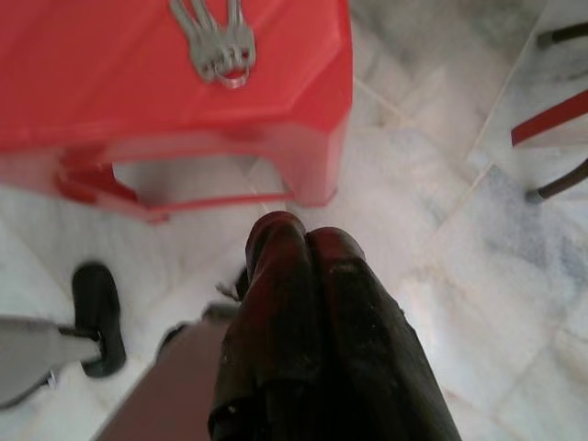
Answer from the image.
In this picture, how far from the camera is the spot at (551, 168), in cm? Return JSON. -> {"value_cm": 63.4}
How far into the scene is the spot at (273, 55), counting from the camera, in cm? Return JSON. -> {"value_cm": 19.6}
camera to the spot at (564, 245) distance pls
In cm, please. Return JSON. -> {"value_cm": 63.5}
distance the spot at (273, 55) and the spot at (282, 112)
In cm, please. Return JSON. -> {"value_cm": 3.0}
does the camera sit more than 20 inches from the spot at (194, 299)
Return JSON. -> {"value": true}
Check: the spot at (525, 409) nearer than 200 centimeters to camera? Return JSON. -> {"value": true}
